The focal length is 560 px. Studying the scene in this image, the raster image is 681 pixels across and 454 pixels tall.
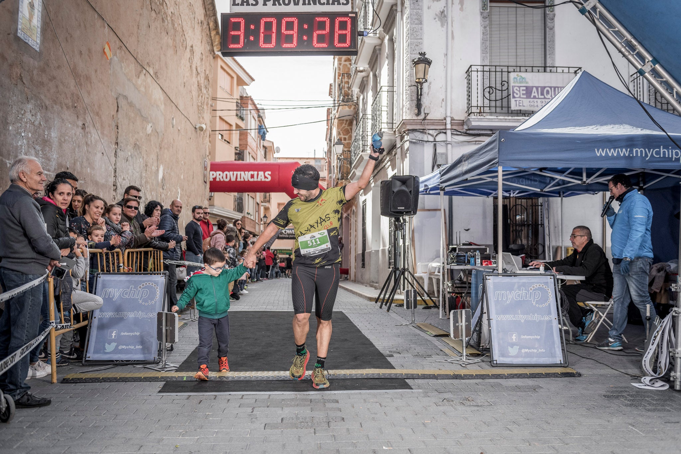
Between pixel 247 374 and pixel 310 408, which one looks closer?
pixel 310 408

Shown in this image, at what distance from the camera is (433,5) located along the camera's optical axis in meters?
14.3

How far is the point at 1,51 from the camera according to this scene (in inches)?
260

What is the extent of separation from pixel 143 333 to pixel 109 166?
5812mm

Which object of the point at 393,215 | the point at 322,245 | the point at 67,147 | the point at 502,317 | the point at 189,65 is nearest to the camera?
the point at 322,245

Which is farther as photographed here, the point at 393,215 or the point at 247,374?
the point at 393,215

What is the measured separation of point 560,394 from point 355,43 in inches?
304

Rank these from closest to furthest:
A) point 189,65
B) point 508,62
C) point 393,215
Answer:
point 393,215, point 508,62, point 189,65

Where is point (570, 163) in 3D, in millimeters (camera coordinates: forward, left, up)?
(6562, -2715, 754)

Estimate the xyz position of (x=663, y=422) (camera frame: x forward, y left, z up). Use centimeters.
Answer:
(404, -234, -142)

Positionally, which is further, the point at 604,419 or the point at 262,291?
the point at 262,291

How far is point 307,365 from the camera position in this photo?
5895 millimetres

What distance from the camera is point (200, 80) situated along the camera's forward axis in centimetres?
2050

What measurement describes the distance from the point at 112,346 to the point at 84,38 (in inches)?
231

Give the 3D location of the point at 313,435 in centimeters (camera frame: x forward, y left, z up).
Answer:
(370, 18, -139)

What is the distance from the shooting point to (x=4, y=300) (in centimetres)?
407

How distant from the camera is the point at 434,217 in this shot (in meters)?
14.1

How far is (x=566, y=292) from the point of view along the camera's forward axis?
8047 mm

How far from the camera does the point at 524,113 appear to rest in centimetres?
1401

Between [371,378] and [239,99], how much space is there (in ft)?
126

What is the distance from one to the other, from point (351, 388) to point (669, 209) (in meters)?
7.01

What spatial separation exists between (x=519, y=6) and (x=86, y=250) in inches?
506

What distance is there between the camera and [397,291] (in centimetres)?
1493
